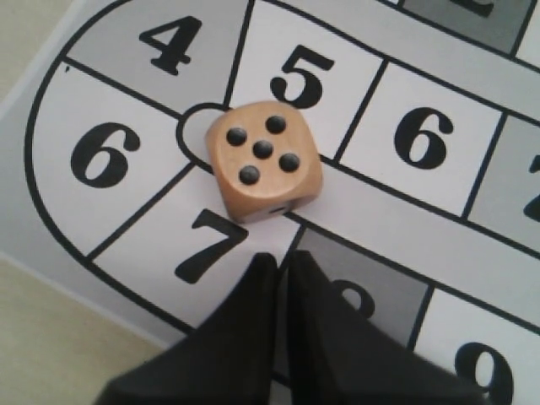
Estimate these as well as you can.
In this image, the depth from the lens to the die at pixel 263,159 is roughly 11 centimeters.
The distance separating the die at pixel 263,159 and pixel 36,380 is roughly 9 centimeters.
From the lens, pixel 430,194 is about 14 centimeters away.
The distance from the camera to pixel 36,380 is 12 centimeters.
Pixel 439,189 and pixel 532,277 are 4 centimeters apart.
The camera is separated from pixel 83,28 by 15 centimeters.
